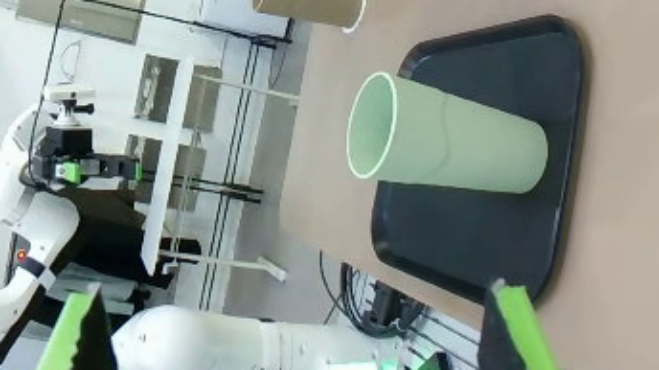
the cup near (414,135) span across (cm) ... 7
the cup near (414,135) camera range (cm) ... 51
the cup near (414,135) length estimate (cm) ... 17
